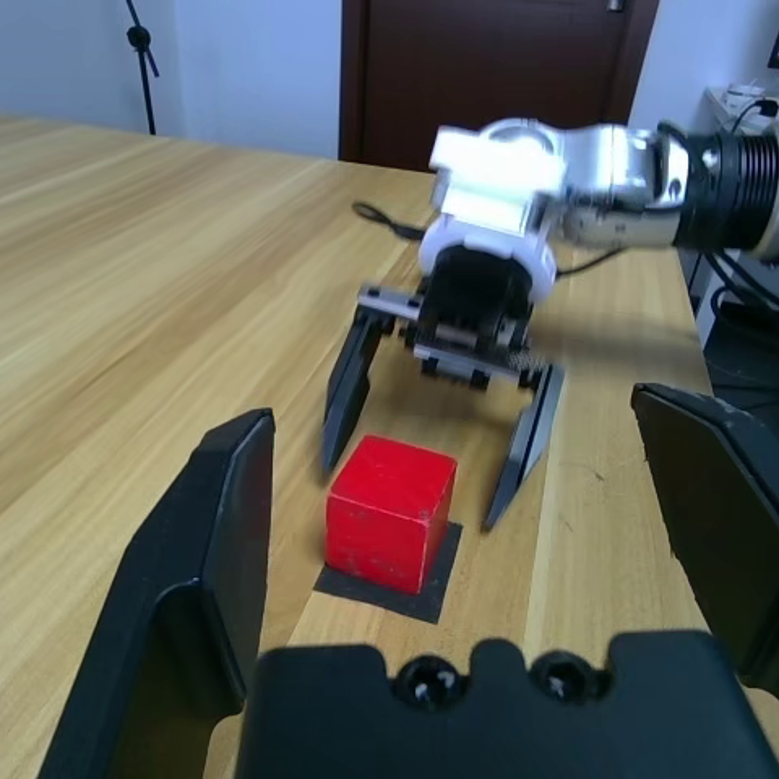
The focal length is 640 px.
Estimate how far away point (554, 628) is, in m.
0.241
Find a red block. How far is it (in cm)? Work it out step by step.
Location: (388, 499)
Opposite edges: (365, 577), (409, 445)
Size in the image = √((409 - 365)² + (577 - 445)²) = 139 px
Actual size ≈ 5.5 cm
Depth = focal length · actual size / size in the image = 640 · 5.5 / 139 = 25.3 cm
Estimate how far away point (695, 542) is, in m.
0.099
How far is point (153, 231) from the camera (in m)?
0.526
